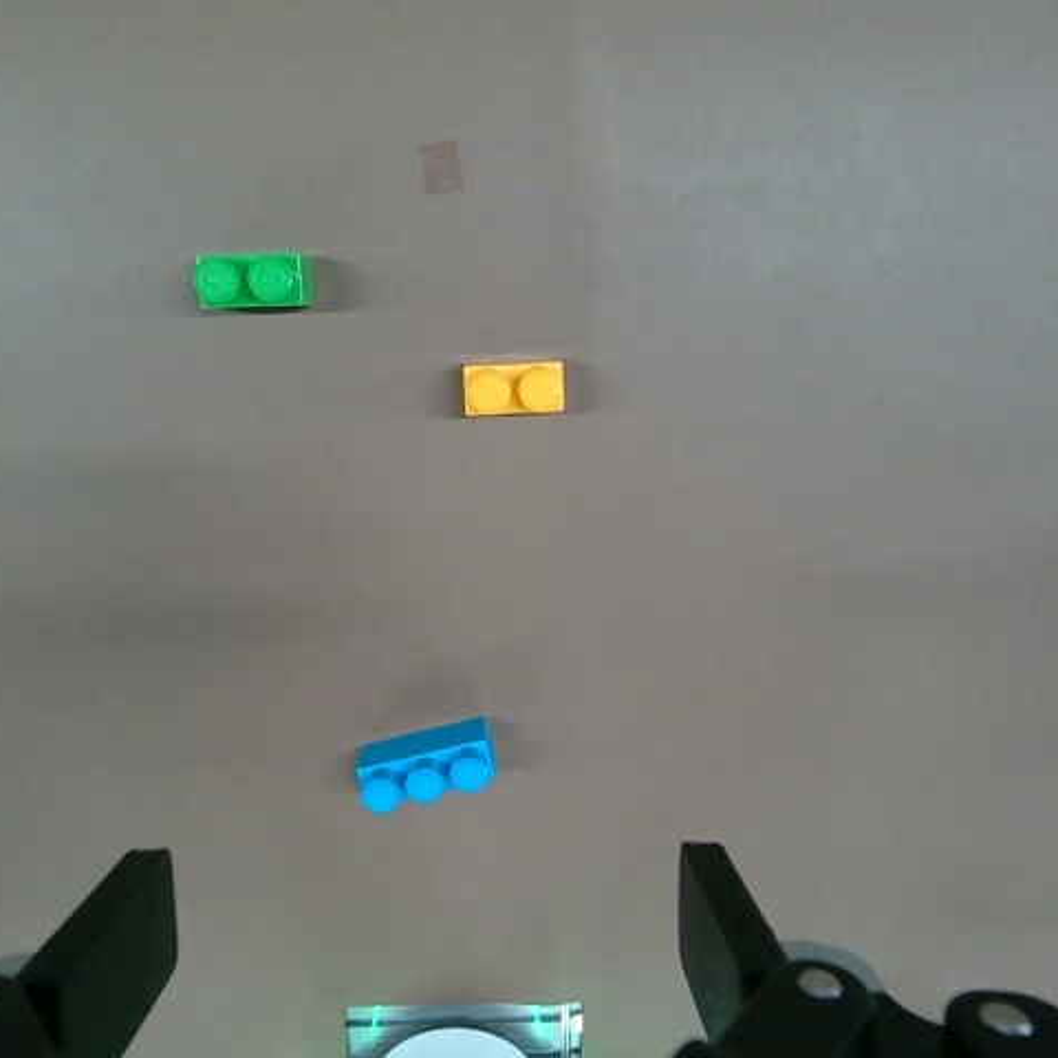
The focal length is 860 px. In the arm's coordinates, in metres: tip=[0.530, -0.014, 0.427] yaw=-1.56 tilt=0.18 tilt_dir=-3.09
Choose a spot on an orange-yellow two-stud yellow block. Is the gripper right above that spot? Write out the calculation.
Orange-yellow two-stud yellow block: at (494, 386)
Where the gripper would land: (463, 459)
Offset right in the picture: about 0.022 m
Offset up in the picture: about 0.053 m
Picture right, in the arm's axes = (cos(yaw), sin(yaw)) = (cos(-1.56), sin(-1.56)) = (0.011, -1.000)
Picture up, in the arm's axes = (-sin(yaw), cos(yaw)) = (1.000, 0.011)
Move = offset right * picture right + offset up * picture up = 0.022 * (0.011, -1.000) + 0.053 * (1.000, 0.011) = (0.053, -0.021) m
Goal = tip + move = (0.530, -0.014) + (0.053, -0.021) = (0.583, -0.035) m
Length of the move = sqrt(0.053^2 + (-0.021)^2) = 0.057 m
Lined up (within 0.02 m)? 0.057 >= 0.02, so no
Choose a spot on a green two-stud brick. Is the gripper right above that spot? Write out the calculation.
Green two-stud brick: at (230, 281)
Where the gripper would land: (463, 459)
Offset right in the picture: about -0.134 m
Offset up in the picture: about 0.119 m
Picture right, in the arm's axes = (cos(yaw), sin(yaw)) = (cos(-1.56), sin(-1.56)) = (0.011, -1.000)
Picture up, in the arm's axes = (-sin(yaw), cos(yaw)) = (1.000, 0.011)
Move = offset right * picture right + offset up * picture up = -0.134 * (0.011, -1.000) + 0.119 * (1.000, 0.011) = (0.118, 0.135) m
Goal = tip + move = (0.530, -0.014) + (0.118, 0.135) = (0.648, 0.121) m
Length of the move = sqrt(0.118^2 + 0.135^2) = 0.179 m
Lined up (within 0.02 m)? 0.179 >= 0.02, so no
